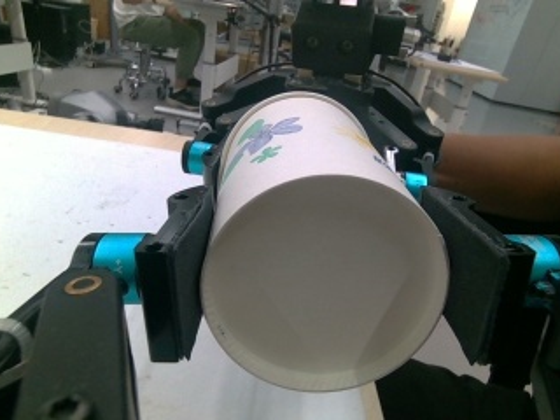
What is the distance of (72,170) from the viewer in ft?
1.325

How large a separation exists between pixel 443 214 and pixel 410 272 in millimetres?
21

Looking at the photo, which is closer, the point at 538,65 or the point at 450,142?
the point at 450,142

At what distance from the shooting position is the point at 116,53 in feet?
13.532

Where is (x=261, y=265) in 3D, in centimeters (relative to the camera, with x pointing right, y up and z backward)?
(-0.4, -1.2, -8.0)

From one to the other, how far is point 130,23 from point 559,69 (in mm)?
4551

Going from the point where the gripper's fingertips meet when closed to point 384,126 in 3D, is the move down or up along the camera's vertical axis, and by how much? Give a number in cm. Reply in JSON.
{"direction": "up", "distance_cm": 5.0}

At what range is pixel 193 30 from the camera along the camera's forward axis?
263.2cm

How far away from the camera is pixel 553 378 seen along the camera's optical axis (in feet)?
0.224

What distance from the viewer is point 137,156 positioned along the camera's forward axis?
1.516 ft

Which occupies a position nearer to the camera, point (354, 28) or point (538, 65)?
point (354, 28)

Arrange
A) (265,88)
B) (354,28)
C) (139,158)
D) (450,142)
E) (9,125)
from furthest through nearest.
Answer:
(9,125) → (139,158) → (450,142) → (265,88) → (354,28)

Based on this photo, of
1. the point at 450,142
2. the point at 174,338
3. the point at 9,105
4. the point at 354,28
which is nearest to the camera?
the point at 174,338

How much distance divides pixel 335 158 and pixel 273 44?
169.9 centimetres

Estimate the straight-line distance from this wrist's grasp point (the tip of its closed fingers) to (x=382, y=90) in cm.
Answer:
13.2

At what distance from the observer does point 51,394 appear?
4.6cm

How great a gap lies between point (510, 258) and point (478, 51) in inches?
211.19

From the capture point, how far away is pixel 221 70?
2679 millimetres

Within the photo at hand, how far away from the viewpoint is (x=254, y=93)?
0.212m

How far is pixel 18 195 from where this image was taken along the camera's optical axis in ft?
1.133

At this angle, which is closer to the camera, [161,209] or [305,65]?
[305,65]

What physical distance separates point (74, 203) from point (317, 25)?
0.273 metres

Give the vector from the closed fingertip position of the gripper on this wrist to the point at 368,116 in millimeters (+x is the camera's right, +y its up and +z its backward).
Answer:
(36, 56, -85)

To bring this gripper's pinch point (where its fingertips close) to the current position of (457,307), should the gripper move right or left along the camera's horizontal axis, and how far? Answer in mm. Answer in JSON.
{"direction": "right", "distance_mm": 29}

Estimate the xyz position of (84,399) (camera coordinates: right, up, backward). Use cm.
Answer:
(-2.4, -2.3, -4.6)

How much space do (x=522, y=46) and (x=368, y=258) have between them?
527.2 cm

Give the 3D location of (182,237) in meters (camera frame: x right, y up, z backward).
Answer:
(-0.020, -0.006, -0.078)
